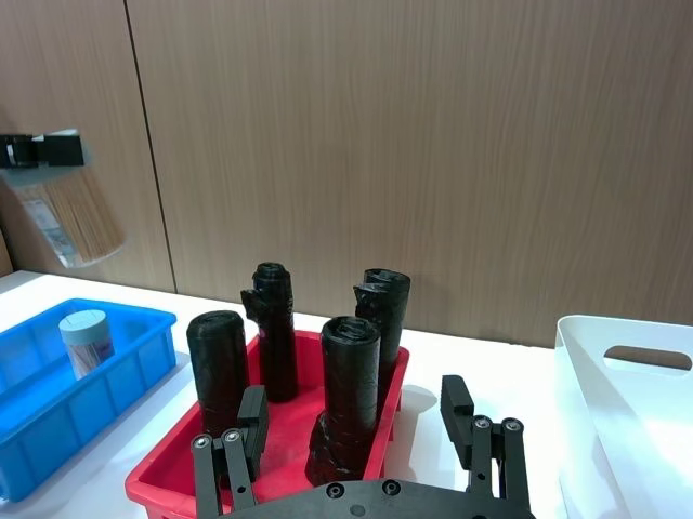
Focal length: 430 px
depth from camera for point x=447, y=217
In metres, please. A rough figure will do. approximately 0.57 metres
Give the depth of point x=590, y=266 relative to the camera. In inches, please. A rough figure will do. approximately 21 inches
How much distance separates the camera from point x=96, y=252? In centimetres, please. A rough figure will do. approximately 29 centimetres
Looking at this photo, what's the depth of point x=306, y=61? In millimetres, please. approximately 557 millimetres
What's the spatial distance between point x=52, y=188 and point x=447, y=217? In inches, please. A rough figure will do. approximately 18 inches
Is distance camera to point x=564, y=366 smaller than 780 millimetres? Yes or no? yes
